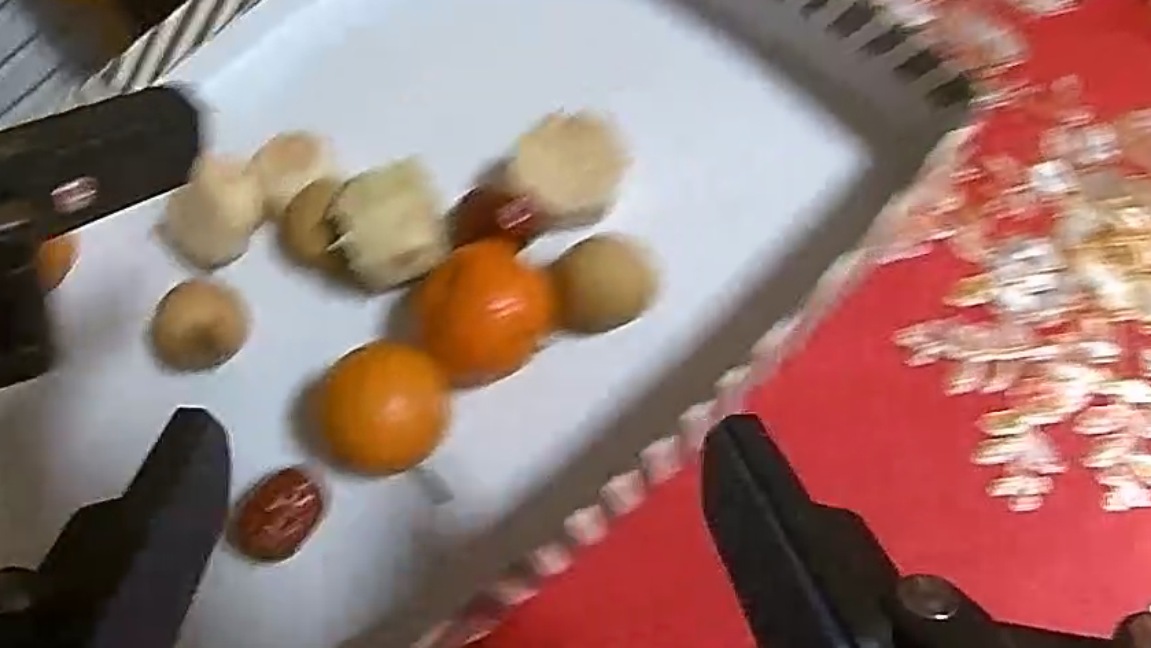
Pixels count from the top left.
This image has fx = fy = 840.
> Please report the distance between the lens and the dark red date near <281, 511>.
Around 20.1 cm.
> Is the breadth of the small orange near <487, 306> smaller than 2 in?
Yes.
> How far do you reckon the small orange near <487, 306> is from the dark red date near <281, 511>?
Around 7.5 cm.
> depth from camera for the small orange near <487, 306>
Around 20.1 cm.
